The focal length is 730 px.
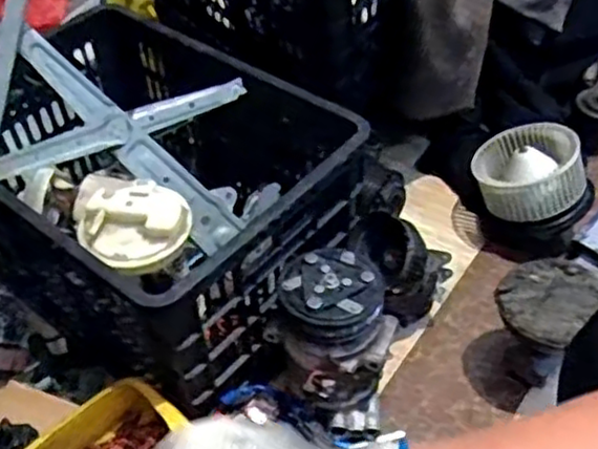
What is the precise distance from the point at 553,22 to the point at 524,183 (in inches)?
12.60

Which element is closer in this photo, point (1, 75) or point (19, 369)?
point (1, 75)

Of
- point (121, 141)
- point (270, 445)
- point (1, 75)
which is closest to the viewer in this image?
point (270, 445)

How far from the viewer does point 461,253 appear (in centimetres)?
107.7

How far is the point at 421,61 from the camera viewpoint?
0.995 meters

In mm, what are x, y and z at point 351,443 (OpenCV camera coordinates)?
(62, 255, 844)

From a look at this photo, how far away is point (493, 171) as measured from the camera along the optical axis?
1040 millimetres

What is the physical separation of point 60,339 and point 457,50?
2.200ft

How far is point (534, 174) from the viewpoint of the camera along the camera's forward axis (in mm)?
1046

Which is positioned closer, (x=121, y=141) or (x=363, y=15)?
(x=121, y=141)

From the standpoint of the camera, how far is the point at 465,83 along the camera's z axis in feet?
3.442

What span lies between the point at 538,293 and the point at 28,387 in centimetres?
63.5

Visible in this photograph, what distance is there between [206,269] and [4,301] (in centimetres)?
45.5

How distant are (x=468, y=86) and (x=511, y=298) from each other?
357 mm

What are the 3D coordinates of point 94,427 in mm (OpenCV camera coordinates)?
(-233, 232, 824)

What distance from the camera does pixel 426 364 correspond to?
95.7 cm

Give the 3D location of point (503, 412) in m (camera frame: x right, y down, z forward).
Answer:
(0.252, 0.233, 0.897)

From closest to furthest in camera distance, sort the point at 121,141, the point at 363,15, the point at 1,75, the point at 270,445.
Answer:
1. the point at 270,445
2. the point at 1,75
3. the point at 121,141
4. the point at 363,15

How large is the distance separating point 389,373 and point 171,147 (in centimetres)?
46.2

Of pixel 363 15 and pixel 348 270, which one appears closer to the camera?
pixel 348 270

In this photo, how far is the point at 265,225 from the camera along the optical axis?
2.474ft

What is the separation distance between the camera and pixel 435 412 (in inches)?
35.70

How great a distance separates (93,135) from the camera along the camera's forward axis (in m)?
0.829
